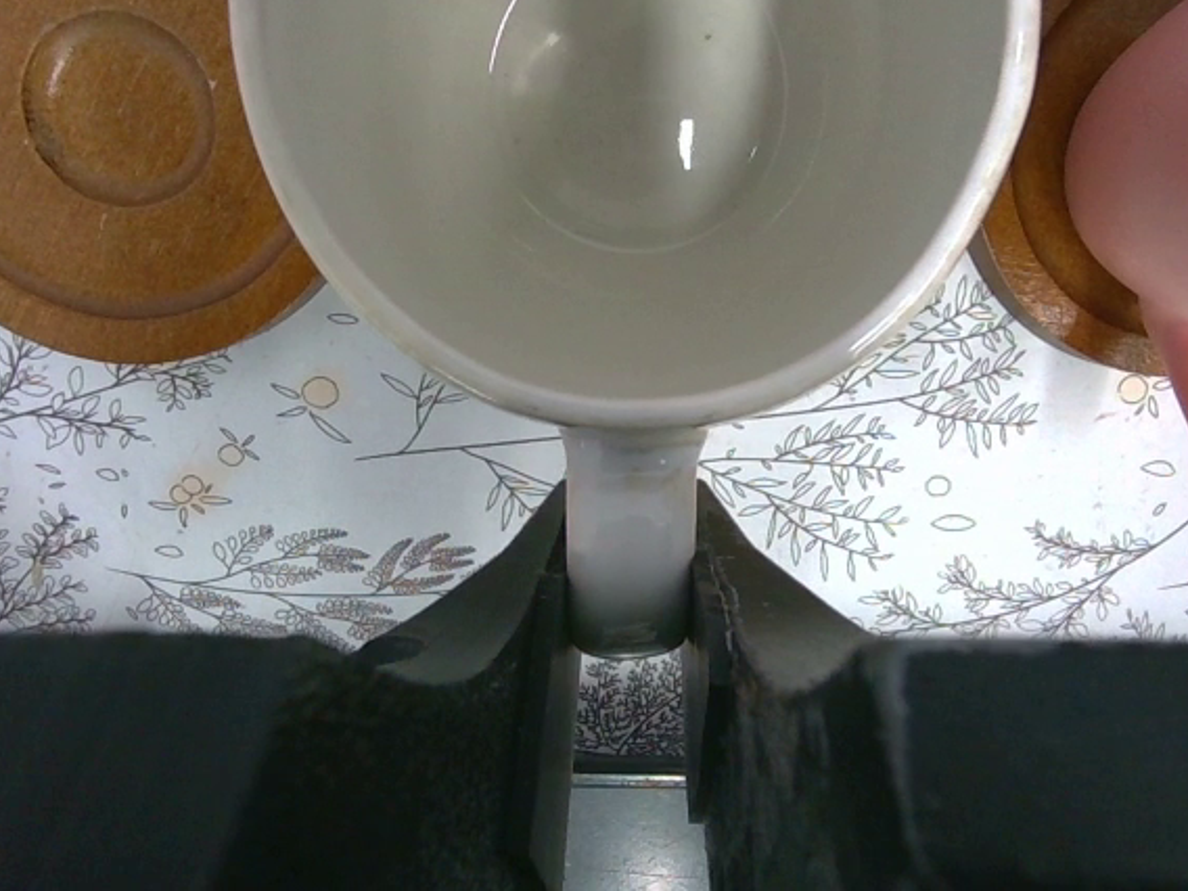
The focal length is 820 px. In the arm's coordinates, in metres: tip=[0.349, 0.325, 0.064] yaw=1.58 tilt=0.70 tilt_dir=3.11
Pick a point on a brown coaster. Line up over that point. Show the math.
Brown coaster: at (124, 237)
Where the gripper would land: (633, 500)
Error right in the picture ≈ -0.112 m
Error up in the picture ≈ 0.048 m
Picture right, in the arm's axes = (cos(yaw), sin(yaw)) = (cos(1.58), sin(1.58)) = (-0.009, 1.000)
Picture up, in the arm's axes = (-sin(yaw), cos(yaw)) = (-1.000, -0.009)
Move = error right * picture right + error up * picture up = -0.112 * (-0.009, 1.000) + 0.048 * (-1.000, -0.009) = (-0.047, -0.112) m
New position = tip + move = (0.349, 0.325) + (-0.047, -0.112) = (0.302, 0.213) m
Distance to move = sqrt((-0.047)^2 + (-0.112)^2) = 0.121 m
Lined up before moving (within 0.02 m)? 0.121 >= 0.02, so no
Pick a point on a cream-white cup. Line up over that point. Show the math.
Cream-white cup: at (636, 149)
Where the gripper would land: (633, 500)
Error right in the picture ≈ 0.002 m
Error up in the picture ≈ 0.064 m
Picture right, in the arm's axes = (cos(yaw), sin(yaw)) = (cos(1.58), sin(1.58)) = (-0.009, 1.000)
Picture up, in the arm's axes = (-sin(yaw), cos(yaw)) = (-1.000, -0.009)
Move = error right * picture right + error up * picture up = 0.002 * (-0.009, 1.000) + 0.064 * (-1.000, -0.009) = (-0.064, 0.001) m
New position = tip + move = (0.349, 0.325) + (-0.064, 0.001) = (0.285, 0.326) m
Distance to move = sqrt((-0.064)^2 + 0.001^2) = 0.064 m
Lined up before moving (within 0.02 m)? 0.064 >= 0.02, so no
